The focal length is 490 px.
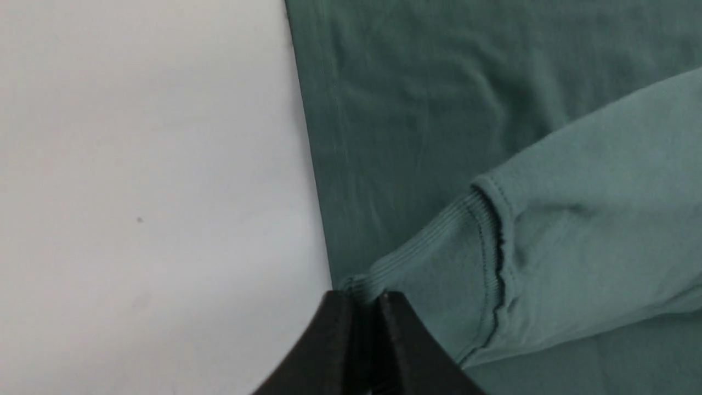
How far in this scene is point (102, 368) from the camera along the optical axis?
0.310 metres

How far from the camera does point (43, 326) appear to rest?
314mm

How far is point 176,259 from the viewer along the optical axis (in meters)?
0.312

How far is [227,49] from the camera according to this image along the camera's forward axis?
1.041ft

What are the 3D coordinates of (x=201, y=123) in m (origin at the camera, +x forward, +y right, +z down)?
(0.316, -0.097, -0.051)

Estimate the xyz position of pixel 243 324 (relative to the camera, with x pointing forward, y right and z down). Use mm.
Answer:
(307, -68, 75)

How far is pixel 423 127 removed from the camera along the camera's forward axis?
30.6 centimetres

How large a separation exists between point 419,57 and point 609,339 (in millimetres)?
199

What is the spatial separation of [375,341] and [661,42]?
0.285m

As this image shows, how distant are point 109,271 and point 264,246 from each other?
10.0 centimetres

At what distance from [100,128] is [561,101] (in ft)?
0.947

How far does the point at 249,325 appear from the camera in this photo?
1.006 ft

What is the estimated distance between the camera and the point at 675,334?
277mm

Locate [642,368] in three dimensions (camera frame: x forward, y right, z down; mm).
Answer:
(279, 162, 92)

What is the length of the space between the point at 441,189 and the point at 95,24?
247 millimetres

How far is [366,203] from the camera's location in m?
0.306

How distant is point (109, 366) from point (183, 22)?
222 millimetres

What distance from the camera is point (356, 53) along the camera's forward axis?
31.2 centimetres
